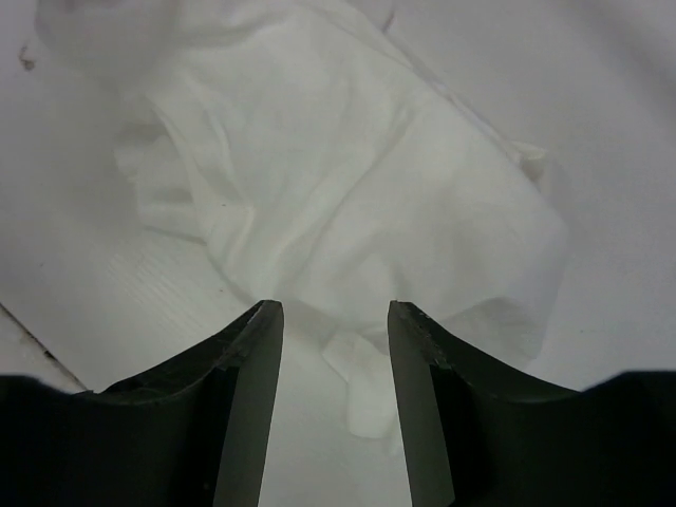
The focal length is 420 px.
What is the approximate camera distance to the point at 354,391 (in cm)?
30.3

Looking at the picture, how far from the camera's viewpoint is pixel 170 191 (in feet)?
0.971

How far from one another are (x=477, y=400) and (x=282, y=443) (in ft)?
0.913

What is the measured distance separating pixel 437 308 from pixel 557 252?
0.069 m

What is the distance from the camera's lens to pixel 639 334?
0.304 metres

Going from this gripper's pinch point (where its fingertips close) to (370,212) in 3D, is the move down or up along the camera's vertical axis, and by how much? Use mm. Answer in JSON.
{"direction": "up", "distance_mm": 41}

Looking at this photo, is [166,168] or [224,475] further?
[166,168]

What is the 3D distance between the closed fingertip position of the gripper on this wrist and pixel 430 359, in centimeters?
6.4

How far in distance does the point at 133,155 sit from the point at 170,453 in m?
0.284

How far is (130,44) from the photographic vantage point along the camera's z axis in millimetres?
292

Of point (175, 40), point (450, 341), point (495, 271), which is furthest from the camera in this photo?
point (175, 40)

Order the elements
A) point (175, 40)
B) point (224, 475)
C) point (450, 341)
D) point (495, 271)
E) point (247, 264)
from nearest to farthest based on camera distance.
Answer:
point (224, 475) < point (450, 341) < point (495, 271) < point (247, 264) < point (175, 40)

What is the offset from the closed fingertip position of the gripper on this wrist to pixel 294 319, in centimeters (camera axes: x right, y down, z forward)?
(-2.9, 2.8, 15.1)

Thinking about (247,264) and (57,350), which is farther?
(57,350)

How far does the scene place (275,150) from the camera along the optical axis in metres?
0.232

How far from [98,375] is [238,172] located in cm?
18.8

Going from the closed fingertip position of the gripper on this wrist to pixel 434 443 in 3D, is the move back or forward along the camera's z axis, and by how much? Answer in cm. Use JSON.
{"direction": "back", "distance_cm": 6.6}

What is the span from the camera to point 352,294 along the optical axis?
0.223 metres

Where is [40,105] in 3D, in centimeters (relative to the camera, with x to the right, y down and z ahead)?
(-20.9, -10.5, 29.3)

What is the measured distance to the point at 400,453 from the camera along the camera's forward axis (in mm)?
305

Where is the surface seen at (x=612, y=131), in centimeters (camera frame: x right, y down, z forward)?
(20.2, -8.8, 30.0)

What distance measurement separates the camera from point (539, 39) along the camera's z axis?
297 mm

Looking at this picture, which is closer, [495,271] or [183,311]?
[495,271]

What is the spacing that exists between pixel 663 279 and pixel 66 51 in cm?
46.4

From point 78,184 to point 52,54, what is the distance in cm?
9.4

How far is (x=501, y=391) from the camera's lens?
67 mm

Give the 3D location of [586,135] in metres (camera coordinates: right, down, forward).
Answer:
(0.184, -0.085, 0.300)
